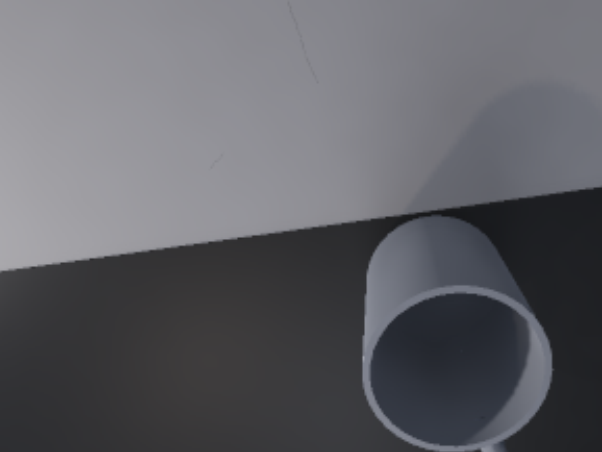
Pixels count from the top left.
Q: In this picture, how far from the camera is the mug seen at (x=450, y=342)? In cm, please. Just the number.
A: 32.4
Q: Say the depth of the point at (x=500, y=51). In cm, please. Just the number.
A: 29.0
Q: does the point at (x=419, y=207) exceed 10 cm in distance from the camera
Return a boolean.
A: true
Q: Depth to the point at (x=307, y=119), please. In cm, please. Just the number.
A: 31.1
Q: How far apart are the point at (x=307, y=119) and the mug seen at (x=450, y=342) in real space, point to point? In cm, please. Just the number.
A: 14.3
Q: the depth at the point at (x=413, y=28)? In cm, please. Just the number.
A: 29.2
Q: how far the point at (x=413, y=28) from the point at (x=440, y=371)
In cm, please. Just the number.
A: 17.0
